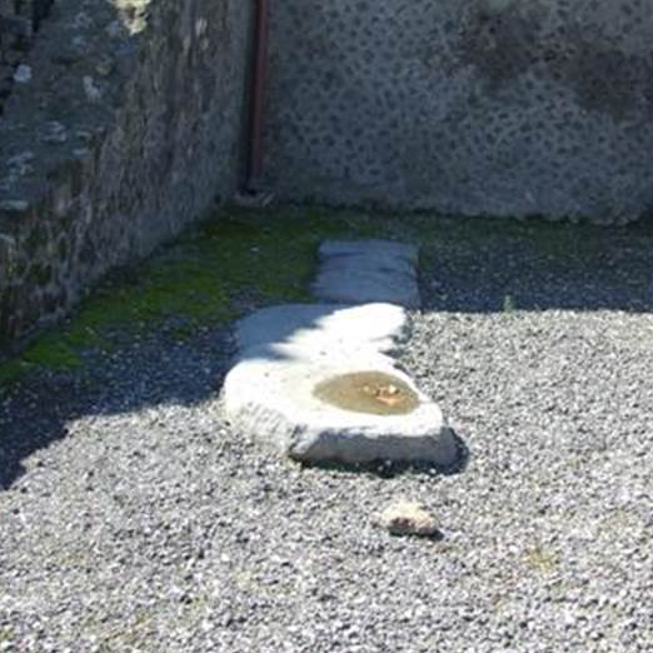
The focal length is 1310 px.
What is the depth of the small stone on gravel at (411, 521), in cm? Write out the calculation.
Endpoints: (376, 518), (437, 524)
True size ≈ 18.3 cm
Size in the image = √((437 − 376)² + (524 − 518)²) = 61 px
Distance = focal length × true size / size in the image = 1310 × 18.3 / 61 = 393.0 cm
